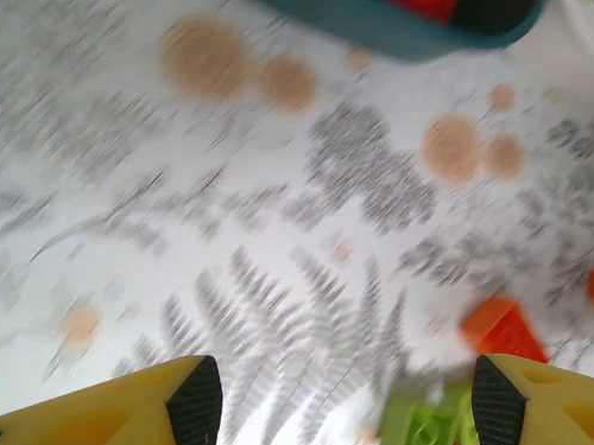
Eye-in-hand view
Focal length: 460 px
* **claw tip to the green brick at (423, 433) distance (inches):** 6.8
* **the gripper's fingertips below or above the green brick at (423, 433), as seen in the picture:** above
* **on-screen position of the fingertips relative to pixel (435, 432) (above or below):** above
